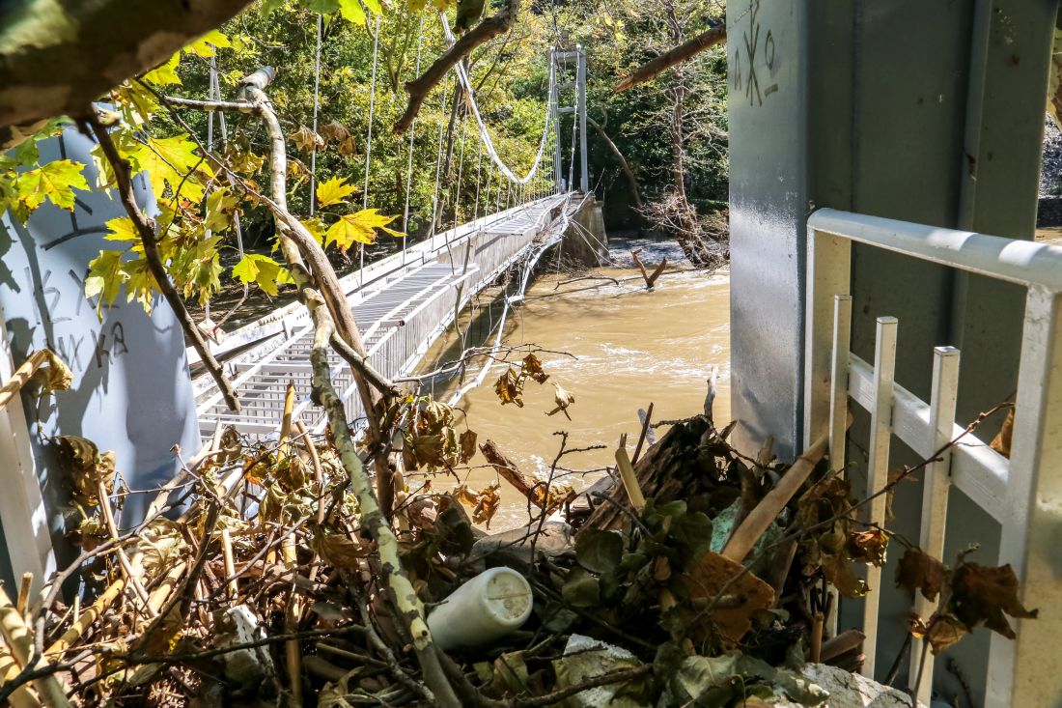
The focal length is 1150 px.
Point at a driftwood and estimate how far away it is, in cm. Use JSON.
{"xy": [665, 475], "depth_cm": 250.4}
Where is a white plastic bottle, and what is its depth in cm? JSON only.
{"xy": [482, 609], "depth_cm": 207.3}
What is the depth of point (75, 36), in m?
1.193
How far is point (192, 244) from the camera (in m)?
2.333
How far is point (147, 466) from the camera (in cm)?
312.7
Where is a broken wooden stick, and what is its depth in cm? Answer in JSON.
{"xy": [629, 477], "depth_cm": 228.6}
